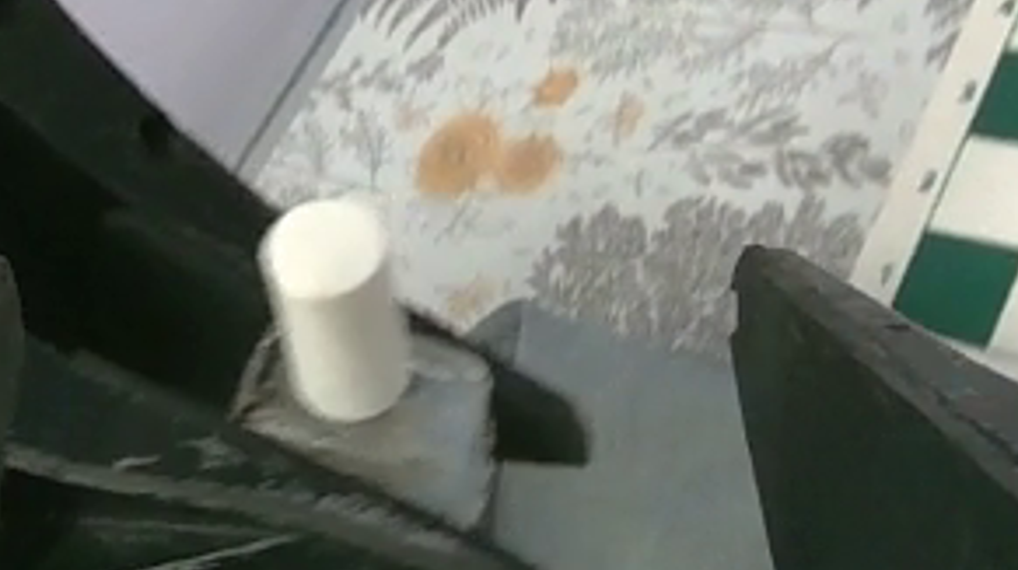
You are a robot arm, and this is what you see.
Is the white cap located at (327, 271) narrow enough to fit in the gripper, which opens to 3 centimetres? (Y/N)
Y.
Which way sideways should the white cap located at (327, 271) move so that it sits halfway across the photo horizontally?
right
